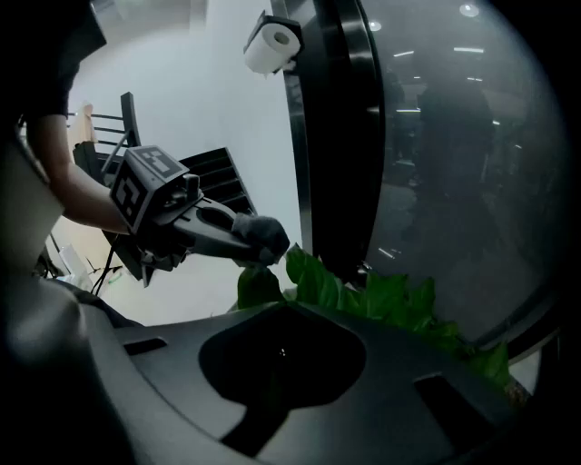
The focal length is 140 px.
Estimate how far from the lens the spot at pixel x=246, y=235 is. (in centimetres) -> Around 16 centimetres
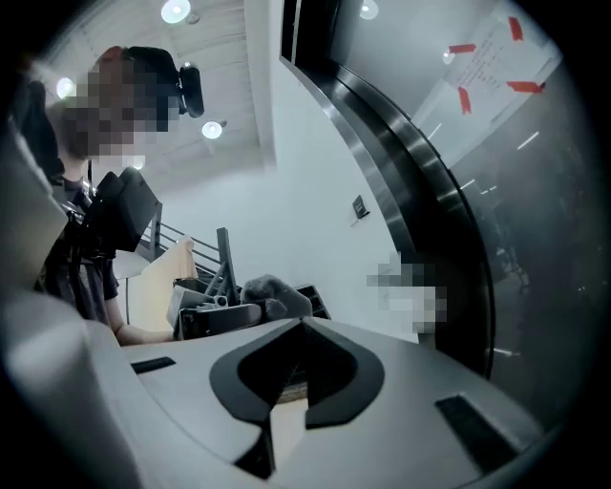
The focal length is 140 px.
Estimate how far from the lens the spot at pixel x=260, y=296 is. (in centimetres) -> Around 17 centimetres
